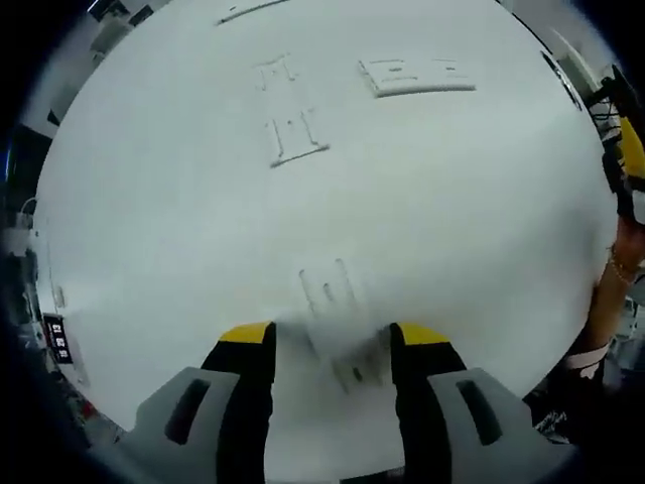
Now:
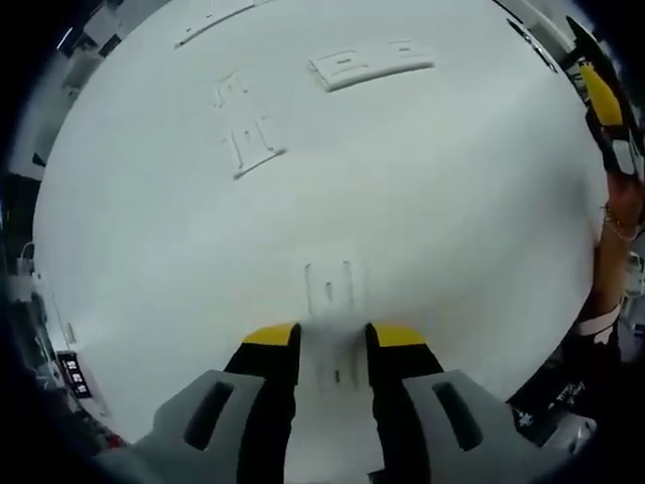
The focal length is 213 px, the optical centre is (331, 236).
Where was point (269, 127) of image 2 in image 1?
[314, 121]
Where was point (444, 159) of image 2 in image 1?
[477, 183]
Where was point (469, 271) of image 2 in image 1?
[484, 292]
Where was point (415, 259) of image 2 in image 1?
[440, 274]
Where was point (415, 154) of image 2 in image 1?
[452, 174]
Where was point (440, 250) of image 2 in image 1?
[463, 269]
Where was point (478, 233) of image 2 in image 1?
[497, 257]
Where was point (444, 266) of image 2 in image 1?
[464, 284]
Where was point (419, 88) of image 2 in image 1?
[461, 109]
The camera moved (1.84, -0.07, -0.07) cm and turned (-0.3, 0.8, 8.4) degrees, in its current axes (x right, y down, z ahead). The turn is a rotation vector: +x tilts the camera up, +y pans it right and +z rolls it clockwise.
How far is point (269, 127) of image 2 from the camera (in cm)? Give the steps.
Match in image 1: (314, 121)
Lens distortion: too large to triangulate
Depth by eye ≈ 13.0 cm
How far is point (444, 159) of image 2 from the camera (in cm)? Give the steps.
Match in image 1: (477, 183)
Lens distortion: too large to triangulate
Depth by eye ≈ 12.6 cm
